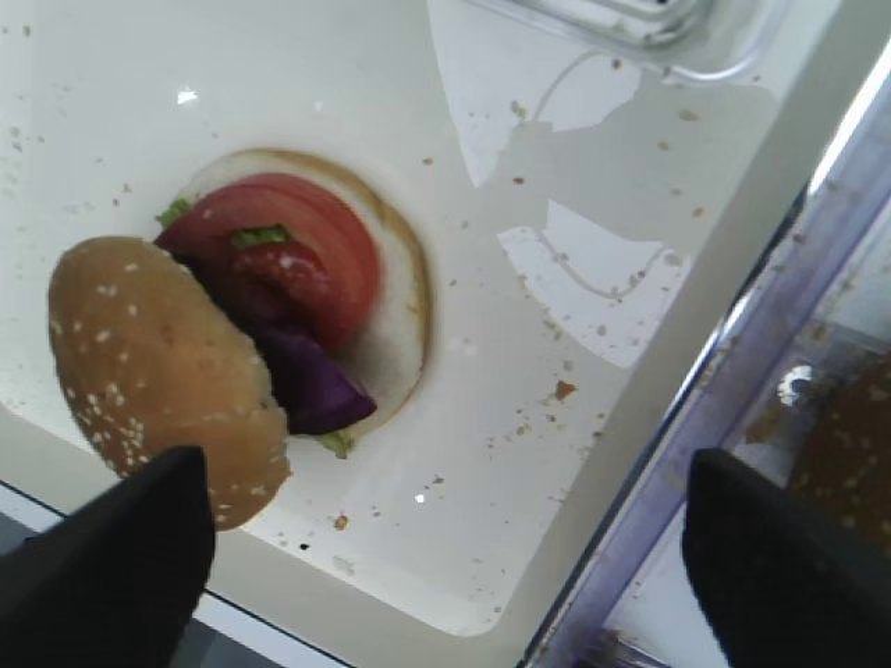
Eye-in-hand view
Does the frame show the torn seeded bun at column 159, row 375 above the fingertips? yes
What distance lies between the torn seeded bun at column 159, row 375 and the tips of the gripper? 8.2 cm
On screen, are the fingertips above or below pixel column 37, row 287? below
